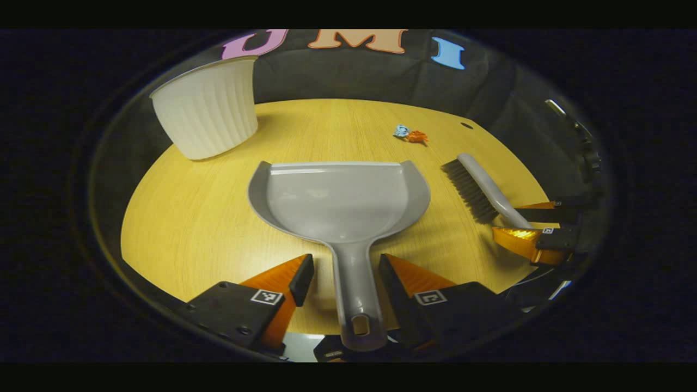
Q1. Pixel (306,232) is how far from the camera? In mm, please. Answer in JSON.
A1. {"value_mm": 168}

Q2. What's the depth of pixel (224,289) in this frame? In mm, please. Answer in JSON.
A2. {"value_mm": 66}

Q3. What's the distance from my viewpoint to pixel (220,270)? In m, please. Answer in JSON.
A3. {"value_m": 0.126}

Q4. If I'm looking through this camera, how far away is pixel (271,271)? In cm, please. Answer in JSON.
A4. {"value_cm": 10.4}

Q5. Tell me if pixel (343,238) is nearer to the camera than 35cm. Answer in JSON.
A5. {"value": true}

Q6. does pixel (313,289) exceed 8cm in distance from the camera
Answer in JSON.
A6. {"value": true}

